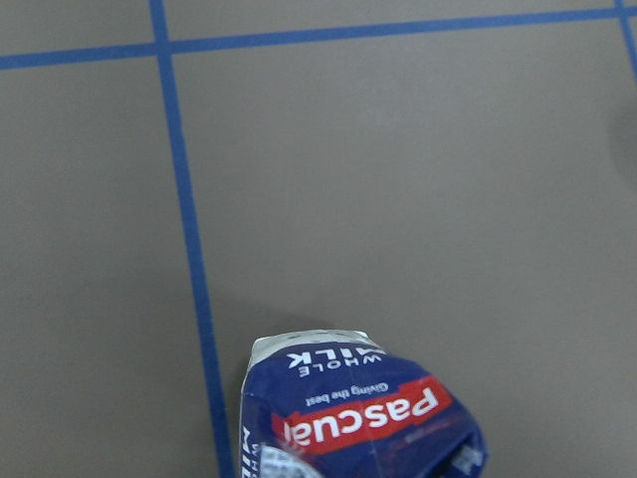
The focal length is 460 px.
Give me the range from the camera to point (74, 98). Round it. 32 cm.
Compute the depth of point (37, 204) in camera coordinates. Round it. 31 cm.
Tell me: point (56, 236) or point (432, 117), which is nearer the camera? Point (56, 236).
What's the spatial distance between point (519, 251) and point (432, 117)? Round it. 13 cm.
